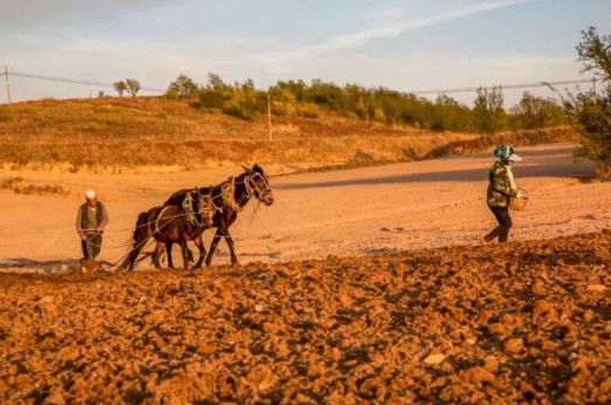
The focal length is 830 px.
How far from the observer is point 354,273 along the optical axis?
11761 mm

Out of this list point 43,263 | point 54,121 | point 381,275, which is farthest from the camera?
point 54,121

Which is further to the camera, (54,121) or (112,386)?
(54,121)

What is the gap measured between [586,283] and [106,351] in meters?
5.36

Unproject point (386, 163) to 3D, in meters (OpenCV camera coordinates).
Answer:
(5.47, -2.65, 56.47)

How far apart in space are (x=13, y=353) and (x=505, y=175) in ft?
30.6

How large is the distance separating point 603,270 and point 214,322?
479 centimetres

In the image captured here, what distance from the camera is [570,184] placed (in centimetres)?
3067

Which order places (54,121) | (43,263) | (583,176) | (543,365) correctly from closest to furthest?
(543,365) → (43,263) → (583,176) → (54,121)

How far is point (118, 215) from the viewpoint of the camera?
3086 cm

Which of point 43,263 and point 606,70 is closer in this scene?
point 43,263

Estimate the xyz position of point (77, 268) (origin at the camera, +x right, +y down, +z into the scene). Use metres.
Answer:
(-4.61, 1.34, 16.58)

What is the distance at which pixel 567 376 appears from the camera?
6688 millimetres

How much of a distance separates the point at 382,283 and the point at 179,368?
399 cm

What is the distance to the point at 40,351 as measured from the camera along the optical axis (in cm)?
860

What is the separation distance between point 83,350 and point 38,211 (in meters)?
25.2

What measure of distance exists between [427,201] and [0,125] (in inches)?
1556

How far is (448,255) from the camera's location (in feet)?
42.9

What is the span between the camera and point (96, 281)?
13373 mm

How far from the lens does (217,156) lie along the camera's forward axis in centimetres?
5299

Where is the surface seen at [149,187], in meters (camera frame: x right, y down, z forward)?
(-7.98, -0.78, 42.00)

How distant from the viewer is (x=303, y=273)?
12.2 m

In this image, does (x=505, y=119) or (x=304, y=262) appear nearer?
(x=304, y=262)
